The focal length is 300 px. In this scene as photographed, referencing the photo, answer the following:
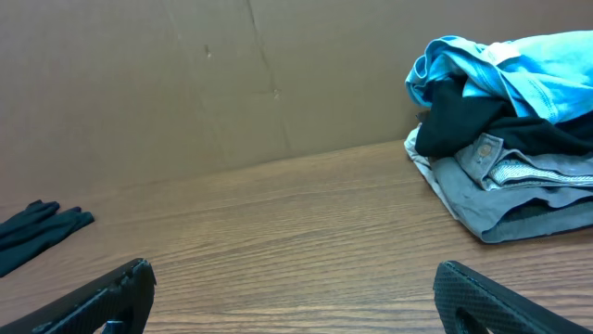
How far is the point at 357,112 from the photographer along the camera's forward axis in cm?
60.2

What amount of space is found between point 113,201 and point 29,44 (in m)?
0.345

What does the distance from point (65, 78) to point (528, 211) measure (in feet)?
2.620

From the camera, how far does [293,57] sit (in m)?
0.561

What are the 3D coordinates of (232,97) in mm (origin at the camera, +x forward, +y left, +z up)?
(604, 124, 136)

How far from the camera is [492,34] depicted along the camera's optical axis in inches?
20.53

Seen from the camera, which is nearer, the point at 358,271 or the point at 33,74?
the point at 358,271

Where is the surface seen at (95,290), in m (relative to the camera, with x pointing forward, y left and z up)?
(0.069, 0.046, -0.029)

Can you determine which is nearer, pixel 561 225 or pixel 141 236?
pixel 561 225

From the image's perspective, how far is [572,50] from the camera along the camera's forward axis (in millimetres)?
320

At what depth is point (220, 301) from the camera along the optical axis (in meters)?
0.338

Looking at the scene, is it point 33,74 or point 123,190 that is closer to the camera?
point 33,74

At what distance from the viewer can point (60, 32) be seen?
0.560 metres

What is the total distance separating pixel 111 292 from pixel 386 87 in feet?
1.897

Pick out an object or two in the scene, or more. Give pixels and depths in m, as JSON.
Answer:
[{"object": "grey garment", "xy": [501, 200], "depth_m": 0.309}, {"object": "light blue shirt", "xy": [519, 60], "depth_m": 0.334}]

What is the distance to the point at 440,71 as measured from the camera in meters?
0.407

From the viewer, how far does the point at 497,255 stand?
12.05 inches

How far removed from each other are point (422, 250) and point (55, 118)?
0.765 metres
